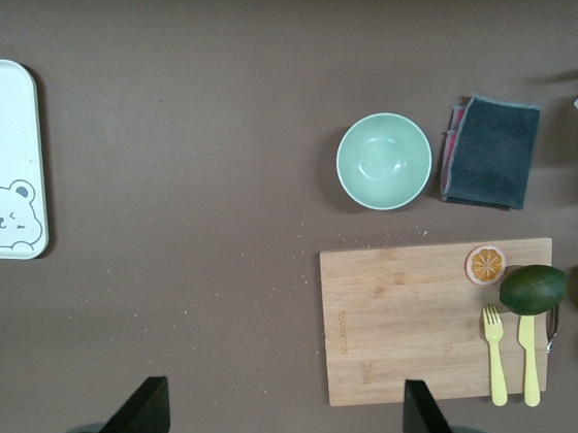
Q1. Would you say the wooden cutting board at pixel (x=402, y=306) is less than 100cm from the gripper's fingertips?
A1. yep

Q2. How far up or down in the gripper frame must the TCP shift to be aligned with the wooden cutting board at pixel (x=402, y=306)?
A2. 7.7cm down

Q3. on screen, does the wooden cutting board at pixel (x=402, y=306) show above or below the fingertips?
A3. above

